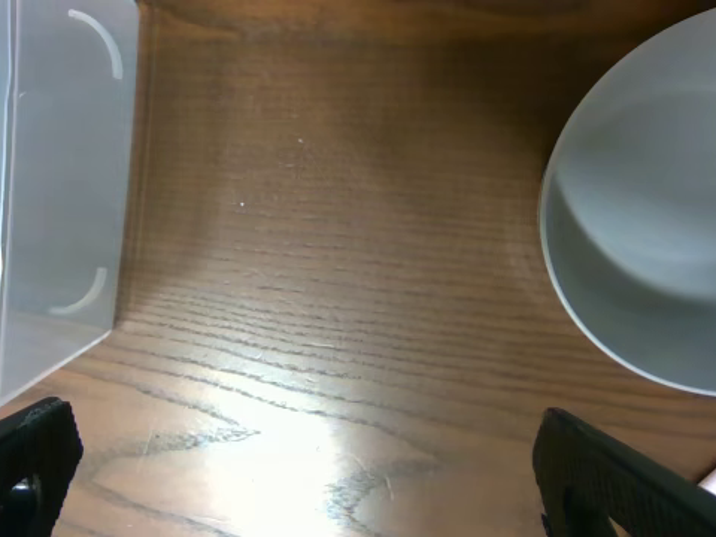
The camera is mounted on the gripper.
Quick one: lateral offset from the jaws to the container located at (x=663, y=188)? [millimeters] 141 mm right
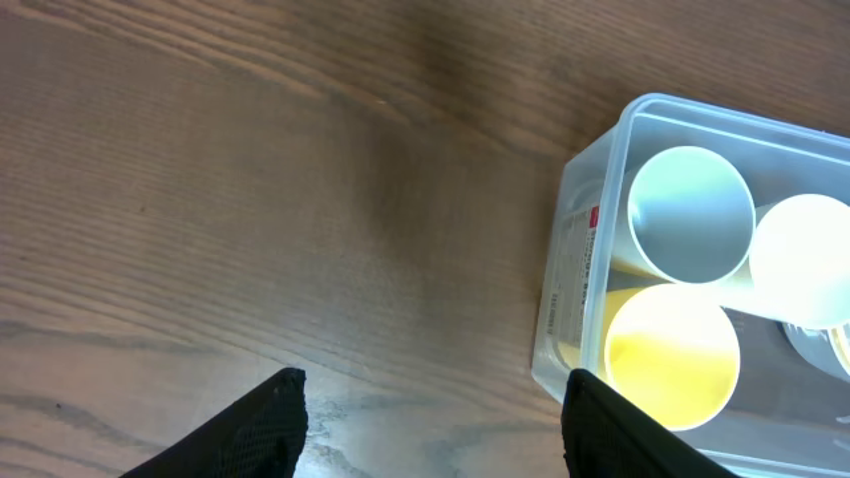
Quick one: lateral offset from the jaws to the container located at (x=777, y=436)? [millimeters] 265 mm right
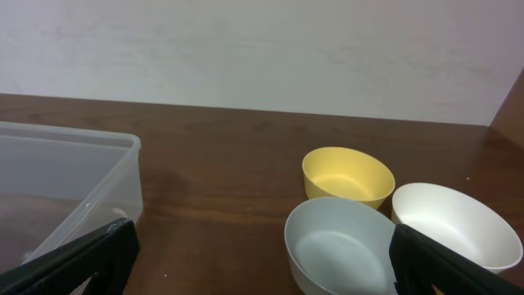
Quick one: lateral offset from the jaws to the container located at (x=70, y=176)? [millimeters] 226 mm left
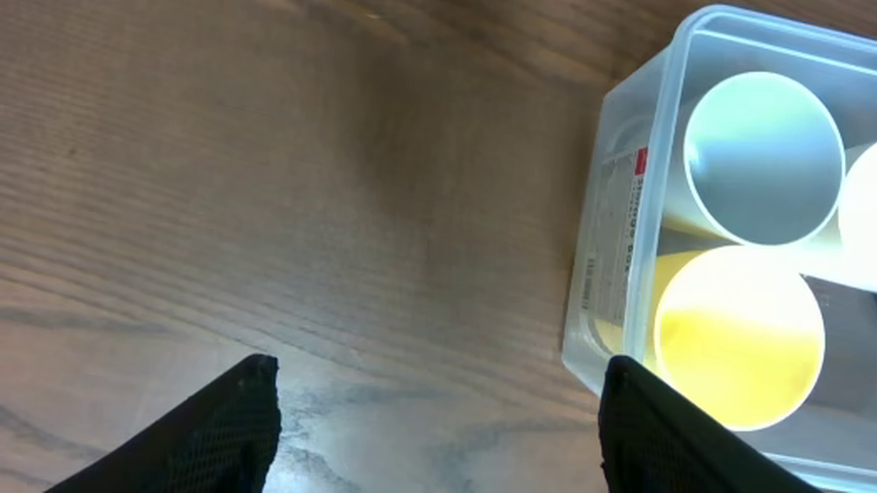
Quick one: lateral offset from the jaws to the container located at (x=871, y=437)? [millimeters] 265 mm right
